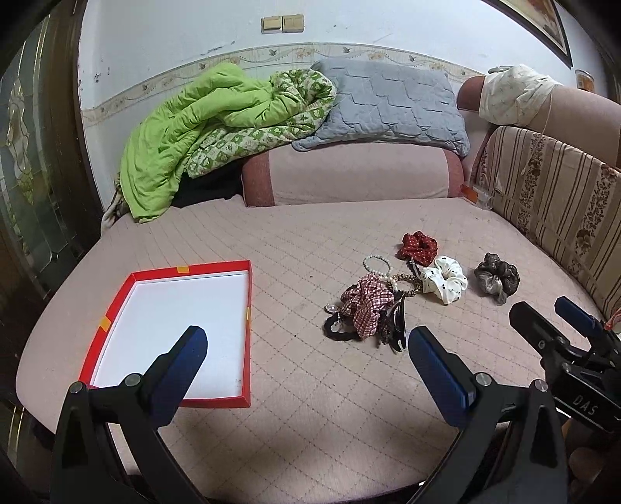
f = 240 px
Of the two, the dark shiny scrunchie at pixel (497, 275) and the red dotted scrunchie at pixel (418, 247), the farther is the red dotted scrunchie.
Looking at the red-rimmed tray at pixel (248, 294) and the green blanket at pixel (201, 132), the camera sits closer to the red-rimmed tray.
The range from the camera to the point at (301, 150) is 0.690 m.
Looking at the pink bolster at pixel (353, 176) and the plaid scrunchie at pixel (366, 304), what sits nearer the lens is the plaid scrunchie.
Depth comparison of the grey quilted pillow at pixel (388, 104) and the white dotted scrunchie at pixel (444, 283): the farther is the grey quilted pillow.
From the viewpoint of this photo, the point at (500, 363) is 0.228 m away.
